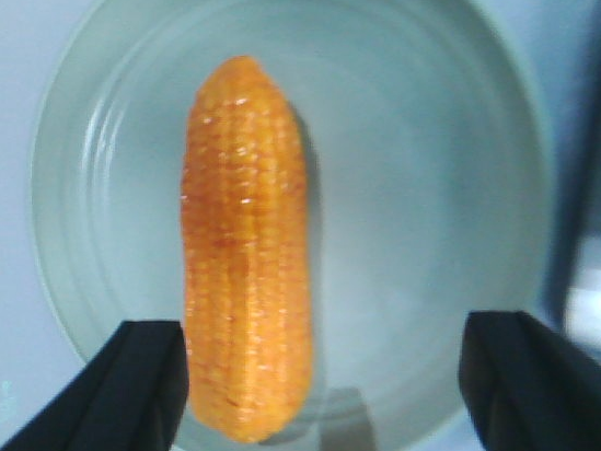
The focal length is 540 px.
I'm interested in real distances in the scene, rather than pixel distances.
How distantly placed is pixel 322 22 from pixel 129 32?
73mm

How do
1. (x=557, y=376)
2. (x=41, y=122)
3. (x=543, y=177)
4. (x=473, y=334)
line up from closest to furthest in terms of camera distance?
(x=557, y=376), (x=473, y=334), (x=543, y=177), (x=41, y=122)

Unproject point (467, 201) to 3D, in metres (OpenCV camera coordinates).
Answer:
(0.056, -0.008, 0.180)

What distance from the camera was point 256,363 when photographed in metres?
0.18

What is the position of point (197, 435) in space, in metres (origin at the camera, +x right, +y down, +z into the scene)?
(-0.042, 0.085, 0.223)

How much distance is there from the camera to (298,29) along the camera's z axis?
0.628 ft

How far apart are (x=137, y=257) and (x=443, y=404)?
138mm

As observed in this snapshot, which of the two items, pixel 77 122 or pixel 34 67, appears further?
pixel 34 67

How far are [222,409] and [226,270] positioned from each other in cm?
4.9

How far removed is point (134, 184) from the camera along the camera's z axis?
228mm

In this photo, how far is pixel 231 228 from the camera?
7.03 inches

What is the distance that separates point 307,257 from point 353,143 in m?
0.04

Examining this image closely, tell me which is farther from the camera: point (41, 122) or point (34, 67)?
point (34, 67)

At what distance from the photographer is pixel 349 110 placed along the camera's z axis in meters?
0.19

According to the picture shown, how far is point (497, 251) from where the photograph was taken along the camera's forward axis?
0.17m

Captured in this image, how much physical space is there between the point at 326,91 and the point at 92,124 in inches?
3.85

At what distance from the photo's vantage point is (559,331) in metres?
0.15

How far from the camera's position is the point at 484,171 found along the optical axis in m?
0.17

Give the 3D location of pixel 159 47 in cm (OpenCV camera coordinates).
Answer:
(-5.4, -6.8, 20.7)

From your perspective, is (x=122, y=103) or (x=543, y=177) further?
(x=122, y=103)

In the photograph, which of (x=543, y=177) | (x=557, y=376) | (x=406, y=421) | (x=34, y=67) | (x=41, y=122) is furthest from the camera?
(x=34, y=67)

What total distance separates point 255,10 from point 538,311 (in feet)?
0.46

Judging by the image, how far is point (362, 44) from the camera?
0.18 metres
